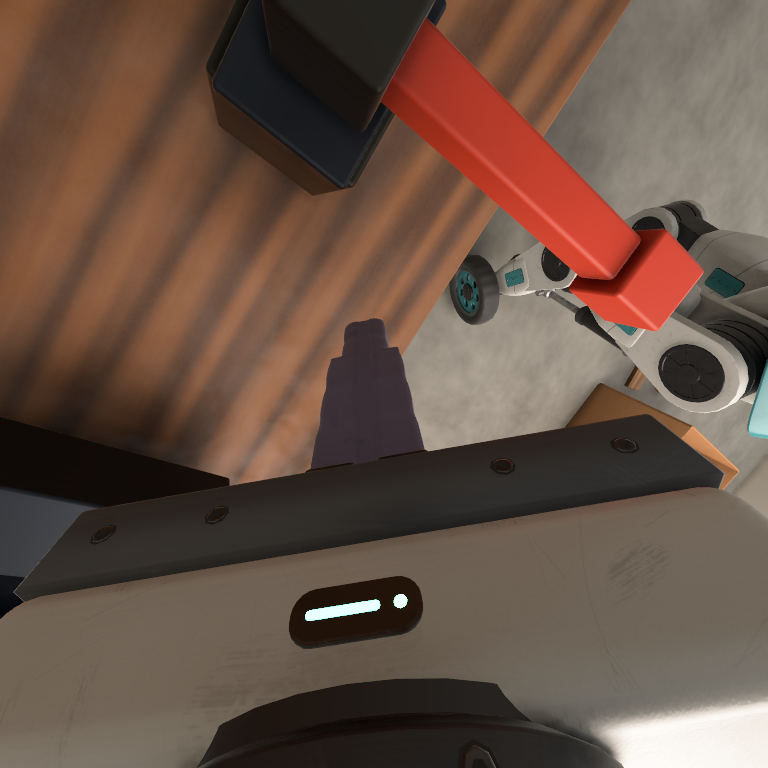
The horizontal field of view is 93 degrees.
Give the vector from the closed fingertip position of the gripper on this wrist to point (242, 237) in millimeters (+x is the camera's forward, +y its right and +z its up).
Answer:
(13, -76, 64)

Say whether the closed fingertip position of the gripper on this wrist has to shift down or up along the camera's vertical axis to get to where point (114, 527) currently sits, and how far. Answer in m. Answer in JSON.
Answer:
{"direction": "down", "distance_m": 0.055}

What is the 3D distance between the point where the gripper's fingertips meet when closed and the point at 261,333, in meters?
0.08

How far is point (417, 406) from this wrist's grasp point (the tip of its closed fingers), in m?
1.16

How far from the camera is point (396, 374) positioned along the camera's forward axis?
13.8 centimetres

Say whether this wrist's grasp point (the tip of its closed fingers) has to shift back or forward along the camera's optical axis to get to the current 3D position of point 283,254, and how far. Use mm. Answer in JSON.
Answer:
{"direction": "forward", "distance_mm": 25}

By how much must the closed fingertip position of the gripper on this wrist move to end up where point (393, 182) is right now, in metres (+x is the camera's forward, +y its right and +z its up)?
(0.030, 0.015, 0.106)

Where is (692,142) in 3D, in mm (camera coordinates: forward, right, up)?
(1298, 1102, 863)

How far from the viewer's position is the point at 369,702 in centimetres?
3.9

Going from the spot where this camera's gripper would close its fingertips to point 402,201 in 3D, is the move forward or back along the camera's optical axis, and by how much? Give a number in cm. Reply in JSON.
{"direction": "forward", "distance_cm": 3.7}

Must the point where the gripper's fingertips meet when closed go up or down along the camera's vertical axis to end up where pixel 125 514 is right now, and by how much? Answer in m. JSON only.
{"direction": "down", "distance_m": 0.053}

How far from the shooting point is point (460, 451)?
0.08 metres

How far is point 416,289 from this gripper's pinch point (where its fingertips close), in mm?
87

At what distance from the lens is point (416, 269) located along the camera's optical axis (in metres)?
0.27

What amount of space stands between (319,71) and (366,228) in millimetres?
141

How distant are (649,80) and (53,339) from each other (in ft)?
5.49

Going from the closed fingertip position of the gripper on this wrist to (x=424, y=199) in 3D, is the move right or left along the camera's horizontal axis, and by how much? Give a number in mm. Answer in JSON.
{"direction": "right", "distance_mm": 37}

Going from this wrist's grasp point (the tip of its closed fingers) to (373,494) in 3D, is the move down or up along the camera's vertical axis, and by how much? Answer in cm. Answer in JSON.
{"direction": "down", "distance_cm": 4.7}

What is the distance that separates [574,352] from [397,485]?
1659mm

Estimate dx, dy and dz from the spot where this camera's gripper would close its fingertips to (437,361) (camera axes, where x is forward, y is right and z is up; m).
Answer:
(1.094, 0.201, 0.056)
